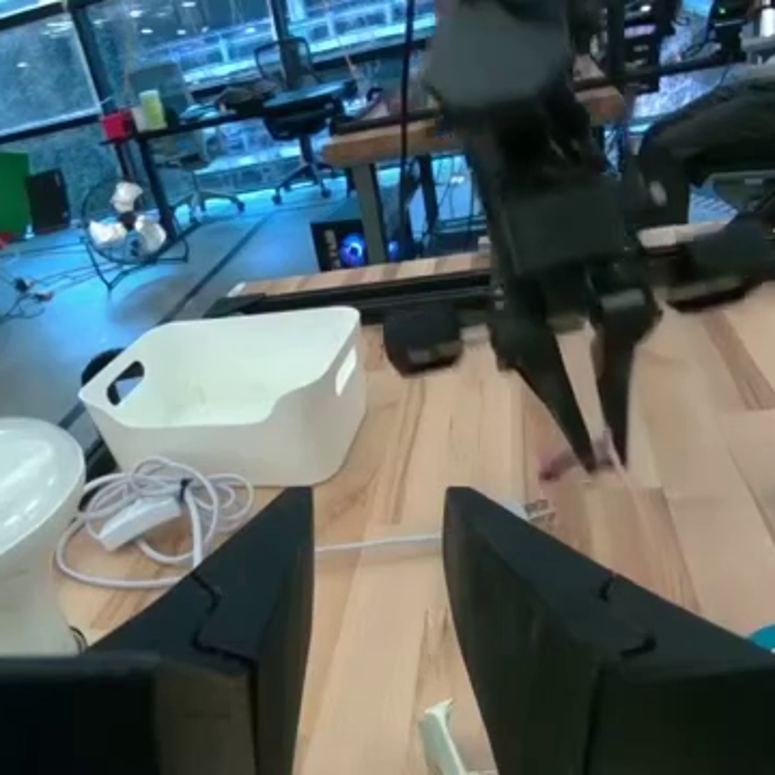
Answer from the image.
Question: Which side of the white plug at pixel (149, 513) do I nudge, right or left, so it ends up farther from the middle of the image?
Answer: right

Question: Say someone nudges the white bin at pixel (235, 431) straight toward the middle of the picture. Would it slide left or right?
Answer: right

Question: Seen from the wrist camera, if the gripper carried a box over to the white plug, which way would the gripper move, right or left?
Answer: left

